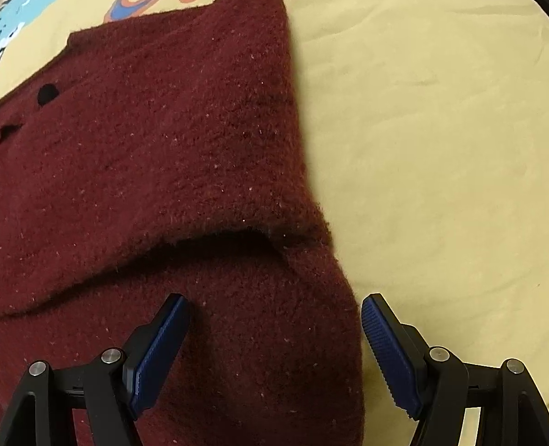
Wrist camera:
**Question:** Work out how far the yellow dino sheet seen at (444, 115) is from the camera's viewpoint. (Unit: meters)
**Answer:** 0.137 m

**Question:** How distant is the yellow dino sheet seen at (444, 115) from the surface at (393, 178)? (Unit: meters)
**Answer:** 0.058 m

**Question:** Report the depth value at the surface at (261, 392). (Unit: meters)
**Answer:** 0.112 m

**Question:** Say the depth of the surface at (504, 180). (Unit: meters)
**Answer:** 0.126 m

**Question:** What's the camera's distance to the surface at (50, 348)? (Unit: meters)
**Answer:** 0.126 m

